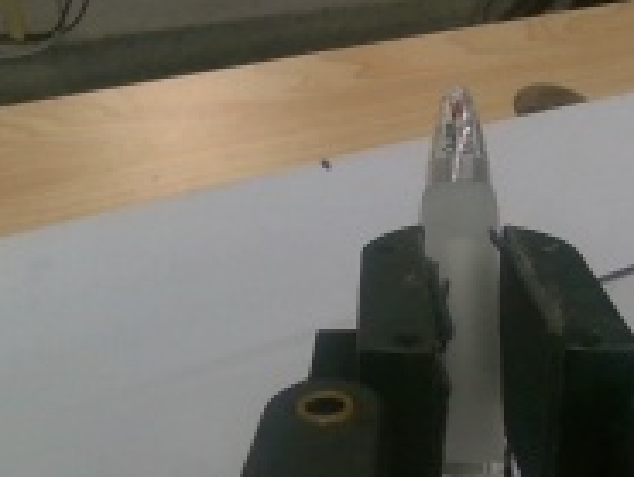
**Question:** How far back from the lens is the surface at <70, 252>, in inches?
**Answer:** 11 inches

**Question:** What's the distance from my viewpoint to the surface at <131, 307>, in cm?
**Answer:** 27 centimeters

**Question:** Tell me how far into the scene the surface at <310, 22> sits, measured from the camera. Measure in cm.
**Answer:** 162 centimeters

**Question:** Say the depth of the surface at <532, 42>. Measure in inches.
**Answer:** 18 inches

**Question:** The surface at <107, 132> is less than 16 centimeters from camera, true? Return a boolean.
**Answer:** false

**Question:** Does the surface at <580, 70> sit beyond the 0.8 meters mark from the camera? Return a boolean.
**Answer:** false

